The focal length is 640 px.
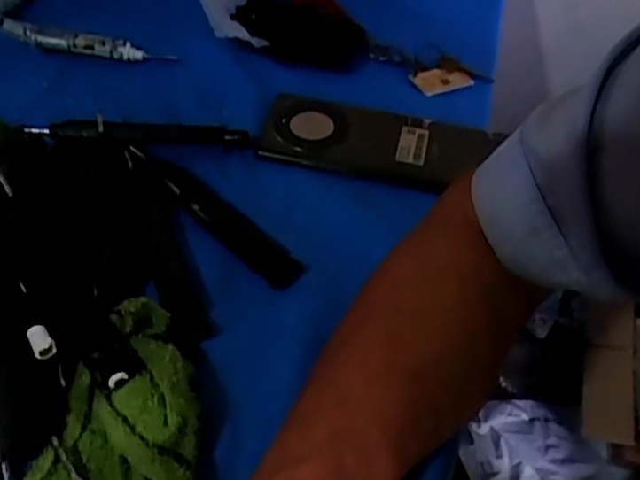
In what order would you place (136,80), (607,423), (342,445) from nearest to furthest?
(342,445), (136,80), (607,423)

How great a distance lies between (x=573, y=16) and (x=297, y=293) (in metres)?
0.63

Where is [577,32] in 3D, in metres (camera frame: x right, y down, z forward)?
(0.331, -0.267, 0.824)

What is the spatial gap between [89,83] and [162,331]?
0.893 feet

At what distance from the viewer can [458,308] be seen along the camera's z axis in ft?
1.02

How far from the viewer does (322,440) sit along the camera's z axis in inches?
10.27

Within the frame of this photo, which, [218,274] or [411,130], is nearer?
[218,274]

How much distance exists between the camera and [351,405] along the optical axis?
268mm

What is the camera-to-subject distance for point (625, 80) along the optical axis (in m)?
0.28

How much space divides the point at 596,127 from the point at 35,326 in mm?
282

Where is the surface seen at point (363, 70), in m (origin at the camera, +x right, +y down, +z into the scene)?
(0.037, -0.144, 0.545)

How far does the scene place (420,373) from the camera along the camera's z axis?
0.945 ft

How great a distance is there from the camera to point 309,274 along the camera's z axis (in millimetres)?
394

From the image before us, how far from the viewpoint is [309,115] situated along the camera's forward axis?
0.48 metres

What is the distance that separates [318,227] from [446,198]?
0.09 m

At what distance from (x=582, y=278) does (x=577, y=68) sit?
2.021 feet

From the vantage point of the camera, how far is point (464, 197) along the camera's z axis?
0.34 meters

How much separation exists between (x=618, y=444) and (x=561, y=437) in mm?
157

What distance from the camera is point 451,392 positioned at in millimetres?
308

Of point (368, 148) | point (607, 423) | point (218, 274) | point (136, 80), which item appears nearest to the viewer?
point (218, 274)

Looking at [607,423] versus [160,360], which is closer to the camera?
[160,360]

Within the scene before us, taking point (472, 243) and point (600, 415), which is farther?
point (600, 415)

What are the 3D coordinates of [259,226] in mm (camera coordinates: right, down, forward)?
(-39, -9, 416)
